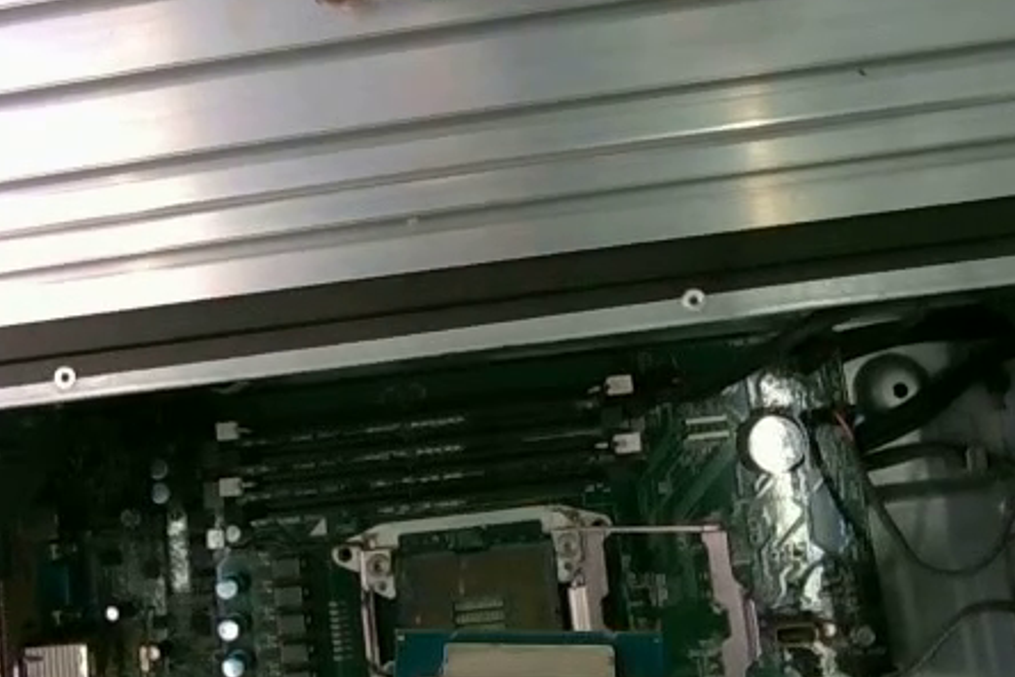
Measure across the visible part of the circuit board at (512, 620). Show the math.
Physical span ≈ 30.6 cm
Opposite edges: (17, 647), (878, 601)
Apparent span = sqrt((878 - 17)^2 + (647 - 601)^2) = 862 px
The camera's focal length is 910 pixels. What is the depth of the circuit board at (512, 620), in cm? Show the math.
Depth = focal length * physical span / apparent span = 910 * 30.6 / 862 = 32.3 cm
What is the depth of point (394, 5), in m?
0.385
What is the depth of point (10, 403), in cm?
20.2
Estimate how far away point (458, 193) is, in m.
0.377
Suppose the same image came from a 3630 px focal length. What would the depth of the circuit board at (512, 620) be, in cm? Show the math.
Depth = focal length * physical span / apparent span = 3630 * 30.6 / 862 = 128.9 cm
